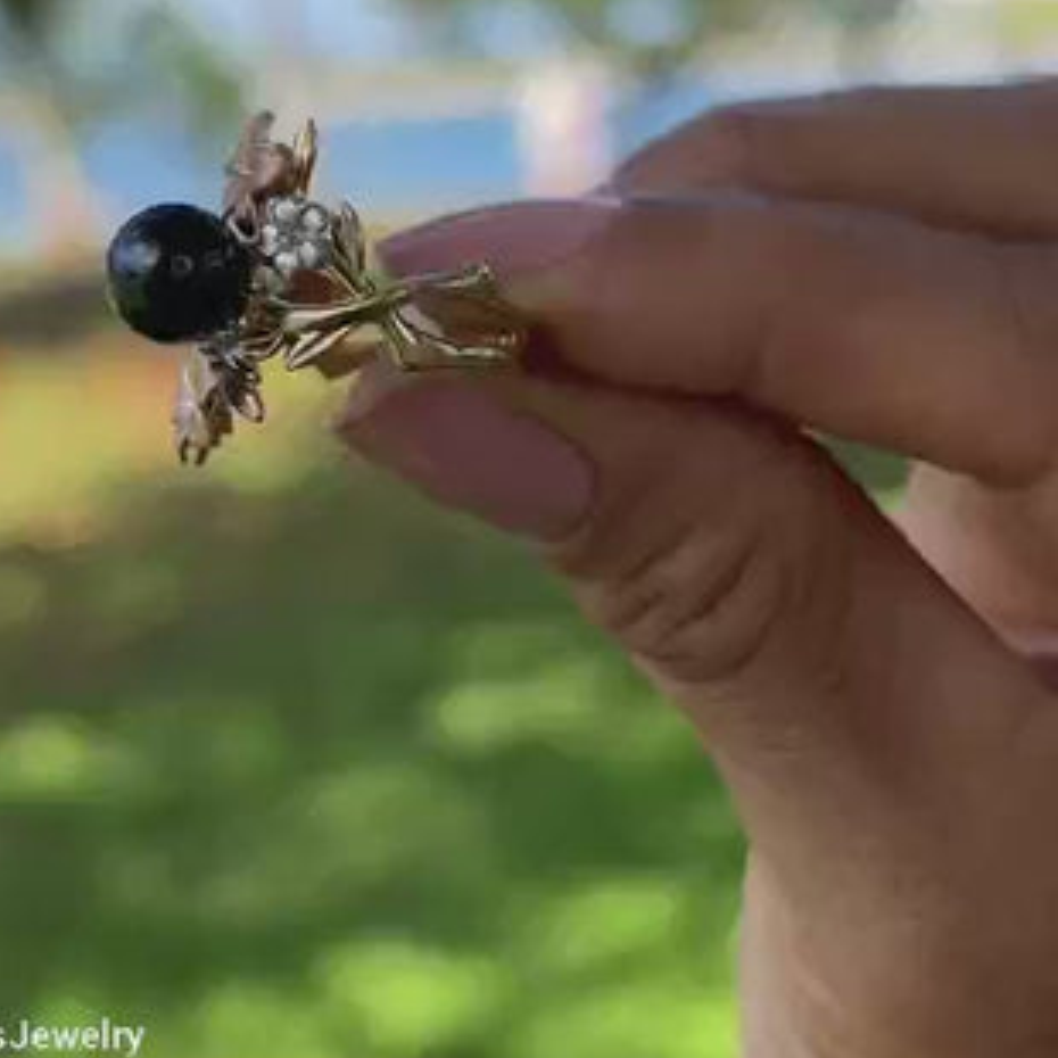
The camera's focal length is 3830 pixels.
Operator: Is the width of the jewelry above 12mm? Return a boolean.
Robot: True
